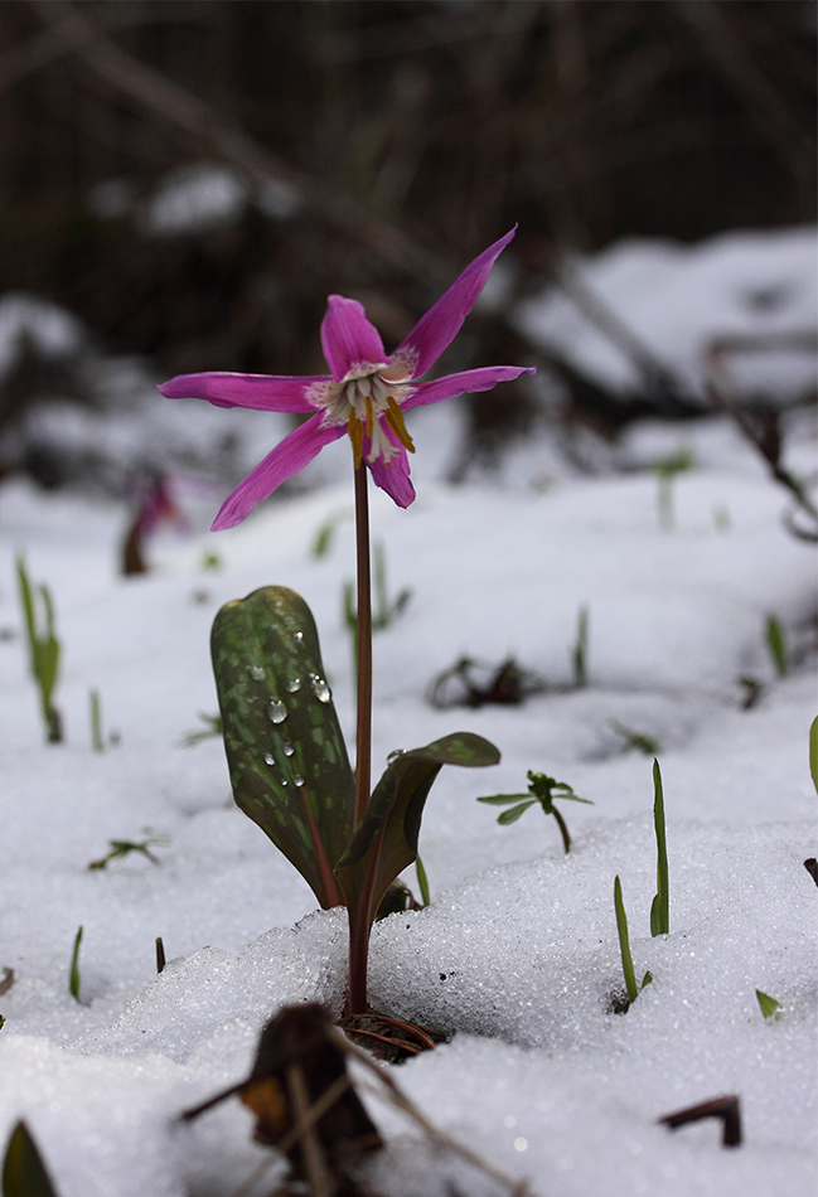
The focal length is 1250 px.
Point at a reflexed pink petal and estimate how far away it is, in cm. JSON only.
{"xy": [245, 389], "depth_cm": 18.3}
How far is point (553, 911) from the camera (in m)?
0.197
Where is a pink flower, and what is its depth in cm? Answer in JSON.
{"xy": [353, 391], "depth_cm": 19.1}
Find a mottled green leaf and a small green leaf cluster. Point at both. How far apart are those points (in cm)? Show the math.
Mottled green leaf: at (285, 732), depth: about 20.4 cm
Small green leaf cluster: at (535, 798), depth: about 22.7 cm
Gap across the image: about 4.5 cm
Depth gap = 22.7 - 20.4 = 2.3 cm
Distance = sqrt(gap across the image^2 + depth gap^2) = sqrt(4.5^2 + 2.3^2) = 5.1 cm
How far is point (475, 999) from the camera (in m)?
0.183
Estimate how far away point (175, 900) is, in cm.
23.5
